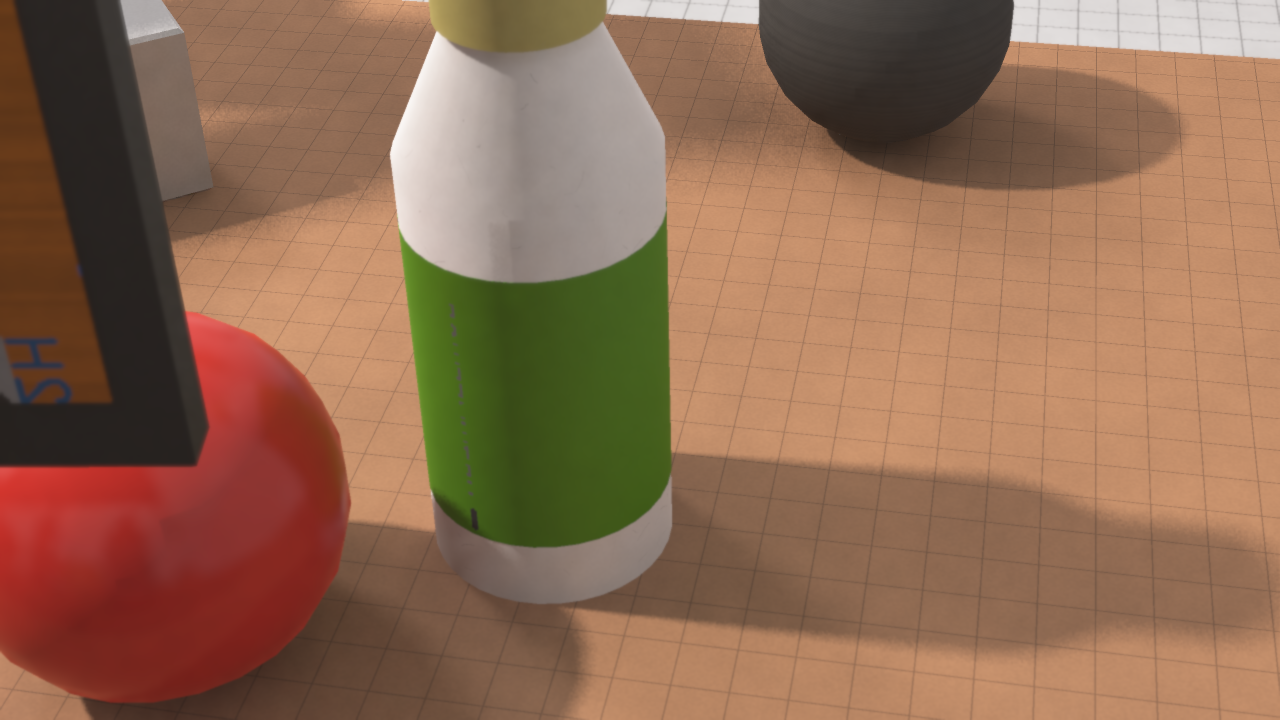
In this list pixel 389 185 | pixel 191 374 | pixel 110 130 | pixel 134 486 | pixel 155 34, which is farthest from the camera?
pixel 389 185

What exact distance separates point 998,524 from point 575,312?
0.110 meters

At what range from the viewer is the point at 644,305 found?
33.6 centimetres

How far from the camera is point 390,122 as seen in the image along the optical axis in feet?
1.707

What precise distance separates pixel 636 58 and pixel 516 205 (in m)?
0.244

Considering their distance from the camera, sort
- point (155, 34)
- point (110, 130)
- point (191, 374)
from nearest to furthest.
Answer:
point (110, 130), point (191, 374), point (155, 34)

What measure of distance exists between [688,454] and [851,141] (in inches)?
5.48

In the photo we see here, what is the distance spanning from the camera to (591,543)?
1.178ft

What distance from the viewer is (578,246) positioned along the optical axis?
0.318 meters

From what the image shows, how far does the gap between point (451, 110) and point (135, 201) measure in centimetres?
10.0

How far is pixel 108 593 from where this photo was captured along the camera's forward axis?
0.308 m

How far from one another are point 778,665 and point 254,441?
0.107 m

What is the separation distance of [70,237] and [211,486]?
0.097 m

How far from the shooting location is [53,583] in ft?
1.011

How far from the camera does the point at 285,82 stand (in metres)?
0.541

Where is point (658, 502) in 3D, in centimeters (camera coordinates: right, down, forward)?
(0.4, 2.8, 36.8)

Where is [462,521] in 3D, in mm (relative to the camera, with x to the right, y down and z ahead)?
(-34, 31, 362)

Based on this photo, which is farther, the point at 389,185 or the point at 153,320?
the point at 389,185

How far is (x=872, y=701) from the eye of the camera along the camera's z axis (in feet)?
1.129

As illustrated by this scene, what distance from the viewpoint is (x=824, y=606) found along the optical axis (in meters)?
0.364

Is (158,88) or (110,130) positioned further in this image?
(158,88)

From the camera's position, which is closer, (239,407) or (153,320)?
(153,320)

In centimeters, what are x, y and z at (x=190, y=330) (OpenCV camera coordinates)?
(-8.0, -0.5, 33.1)
